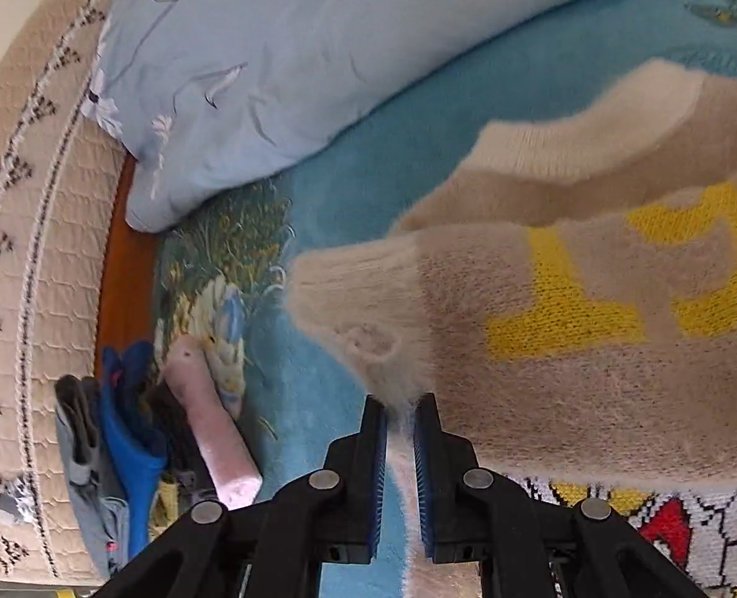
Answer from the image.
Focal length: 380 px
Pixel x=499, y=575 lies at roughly 5 centimeters from the camera.
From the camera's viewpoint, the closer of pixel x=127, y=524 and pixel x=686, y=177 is pixel x=686, y=177.
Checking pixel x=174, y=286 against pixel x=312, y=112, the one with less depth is pixel x=312, y=112.
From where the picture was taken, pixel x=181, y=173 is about 48 centimeters away.
